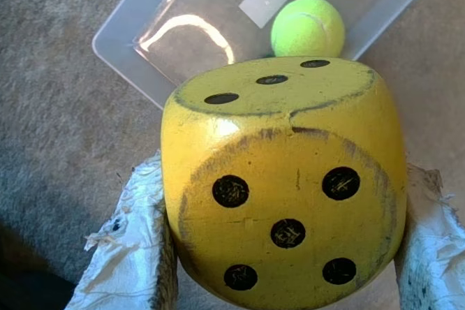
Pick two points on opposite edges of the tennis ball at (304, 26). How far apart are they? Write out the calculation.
Real size ~ 6.2 cm
Opposite edges: (272, 26), (344, 27)
Size in pixels = sqrt((344 - 272)**2 + (27 - 26)**2) = 72 px
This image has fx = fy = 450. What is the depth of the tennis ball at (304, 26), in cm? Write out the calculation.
Distance = focal length * real size / size in pixels = 450 * 6.2 / 72 = 38.8 cm
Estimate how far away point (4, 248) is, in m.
0.519
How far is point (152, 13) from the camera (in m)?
0.435
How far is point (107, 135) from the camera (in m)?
0.475
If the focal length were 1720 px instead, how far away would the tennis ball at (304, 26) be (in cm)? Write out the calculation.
Distance = focal length * real size / size in pixels = 1720 * 6.2 / 72 = 148.1 cm
